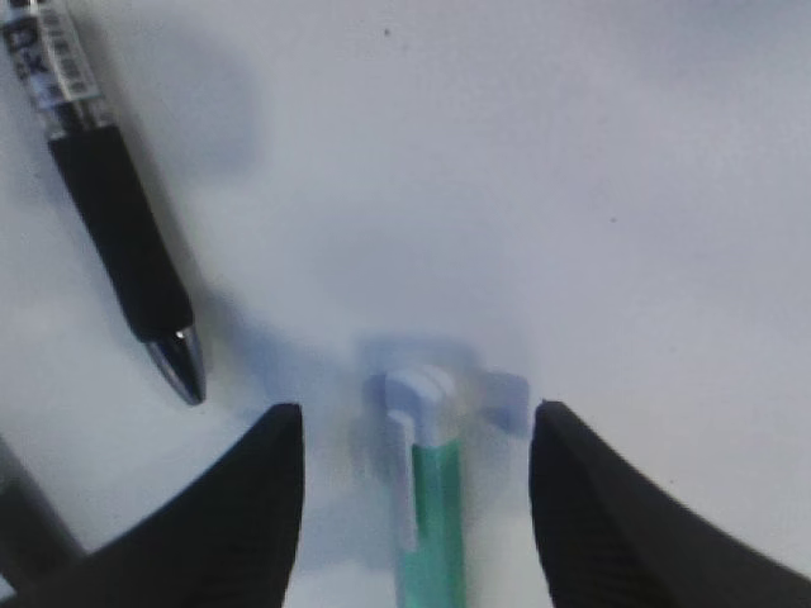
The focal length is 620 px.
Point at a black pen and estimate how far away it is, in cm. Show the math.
Pixel: (89, 151)
Edges: (79, 211), (140, 184)
Size in pixels = sqrt((140 - 79)^2 + (211 - 184)^2) = 67 px
Real size ≈ 1.1 cm
Distance = focal length * real size / size in pixels = 620 * 1.1 / 67 = 10.2 cm
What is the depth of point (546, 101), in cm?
10.9
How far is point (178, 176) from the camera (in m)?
0.114
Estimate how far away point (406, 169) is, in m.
0.113
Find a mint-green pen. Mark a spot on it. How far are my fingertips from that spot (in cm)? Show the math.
Where the fingertips would meet: at (418, 446), depth ≈ 12.0 cm
Mint-green pen: at (421, 393), depth ≈ 11.5 cm
Ahead = object depth - fingertip depth = 11.5 - 12.0 = -0.5 cm
Right of the fingertips ≈ 0.1 cm
Down from the fingertips ≈ -1.1 cm
Distance = sqrt(ahead^2 + right^2 + down^2) = sqrt((-0.5)^2 + 0.1^2 + (-1.1)^2) = 1.2 cm
